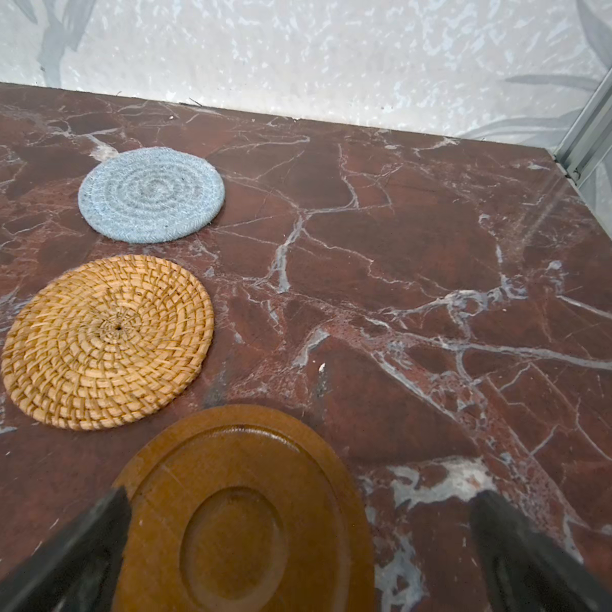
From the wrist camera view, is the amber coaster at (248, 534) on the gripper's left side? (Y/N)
Y.

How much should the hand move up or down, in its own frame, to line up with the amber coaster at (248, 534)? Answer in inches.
2.0 in down.

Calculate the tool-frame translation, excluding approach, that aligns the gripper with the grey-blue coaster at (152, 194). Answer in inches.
4.1 in left, 1.6 in up.

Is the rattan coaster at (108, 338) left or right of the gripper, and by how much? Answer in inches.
3.9 in left.

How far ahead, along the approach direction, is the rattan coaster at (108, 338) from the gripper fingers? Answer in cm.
10.0 cm.

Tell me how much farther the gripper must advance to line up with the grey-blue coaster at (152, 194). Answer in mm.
209 mm.

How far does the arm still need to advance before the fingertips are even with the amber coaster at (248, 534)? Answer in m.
0.025 m.

